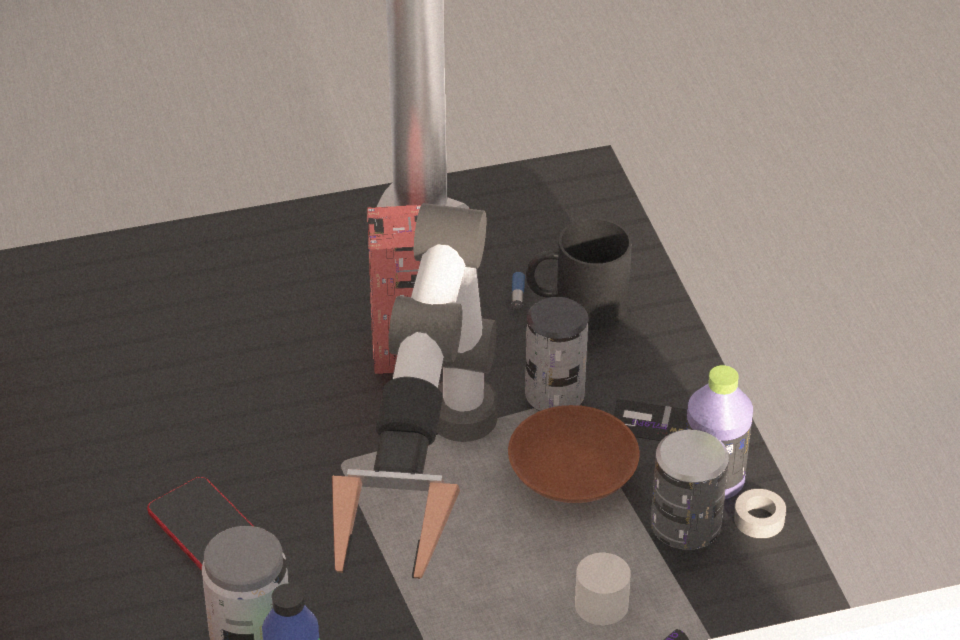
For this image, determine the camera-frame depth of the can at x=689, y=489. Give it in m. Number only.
2.33
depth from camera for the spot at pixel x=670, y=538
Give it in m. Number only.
2.39
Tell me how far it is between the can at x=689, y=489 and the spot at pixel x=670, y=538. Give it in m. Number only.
0.08
